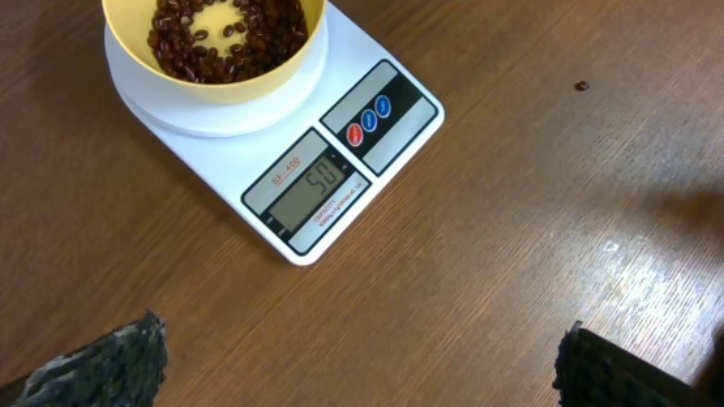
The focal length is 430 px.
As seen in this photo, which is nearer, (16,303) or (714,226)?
(16,303)

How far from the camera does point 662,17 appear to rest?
35.6 cm

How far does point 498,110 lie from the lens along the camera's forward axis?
32.3 cm

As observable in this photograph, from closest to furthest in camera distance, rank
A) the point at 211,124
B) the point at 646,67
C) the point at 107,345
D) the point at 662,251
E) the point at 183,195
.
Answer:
1. the point at 107,345
2. the point at 211,124
3. the point at 183,195
4. the point at 662,251
5. the point at 646,67

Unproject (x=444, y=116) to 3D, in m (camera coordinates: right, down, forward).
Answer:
(0.062, -0.065, 0.318)

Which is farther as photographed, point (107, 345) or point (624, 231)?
point (624, 231)

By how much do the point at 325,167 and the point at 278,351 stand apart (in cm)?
12.2

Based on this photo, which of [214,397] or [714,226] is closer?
[214,397]

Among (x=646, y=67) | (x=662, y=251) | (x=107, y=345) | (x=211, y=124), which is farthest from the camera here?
(x=646, y=67)

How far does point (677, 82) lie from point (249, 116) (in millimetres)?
345

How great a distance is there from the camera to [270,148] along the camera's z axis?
27.7 cm

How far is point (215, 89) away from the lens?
217 mm

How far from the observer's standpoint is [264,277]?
0.281 meters

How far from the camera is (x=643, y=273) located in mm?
305

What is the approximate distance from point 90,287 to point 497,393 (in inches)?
10.71

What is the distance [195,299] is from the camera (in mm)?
275

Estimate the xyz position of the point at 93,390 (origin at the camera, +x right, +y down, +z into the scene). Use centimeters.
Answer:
(-4.5, 3.2, 7.2)

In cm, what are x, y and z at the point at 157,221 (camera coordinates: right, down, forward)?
(-13.6, 1.2, 28.4)

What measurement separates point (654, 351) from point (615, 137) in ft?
0.524

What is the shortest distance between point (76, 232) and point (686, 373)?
0.427 m

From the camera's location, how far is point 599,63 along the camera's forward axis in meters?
0.340

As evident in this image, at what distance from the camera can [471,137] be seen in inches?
12.44

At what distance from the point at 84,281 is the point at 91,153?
8.6cm
